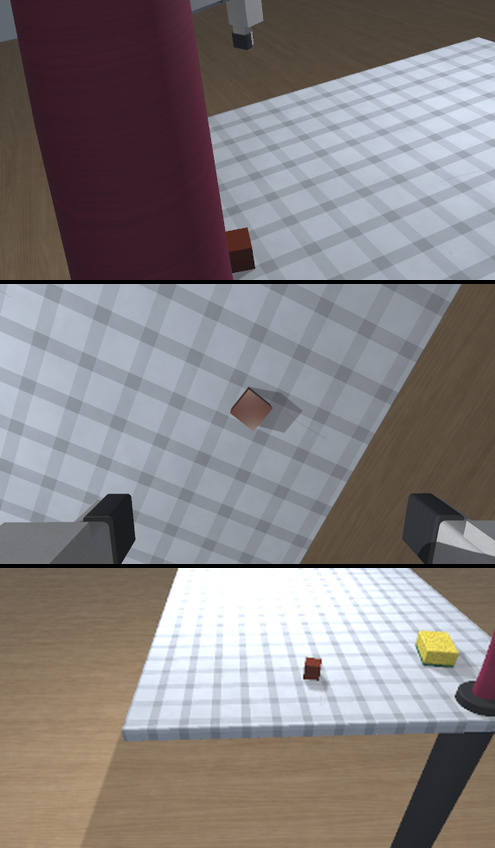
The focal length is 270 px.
**Question:** For the point at (199,424) and the point at (463,345), which is farther from the camera?
**Answer:** the point at (463,345)

**Question:** Looking at this photo, is the point at (256,464) or the point at (462,337) farther from where the picture was taken?
**Answer:** the point at (462,337)

**Question:** At what distance from the camera does the block at (251,409) appear, in millimeters?
**Answer:** 297 millimetres

**Question:** What's the distance from my viewpoint to the point at (480,355), in millimeters?
**Answer:** 1073 millimetres

**Question:** Estimate the distance from the camera to the point at (400,341). Measure in millimeters.
**Answer:** 314 millimetres

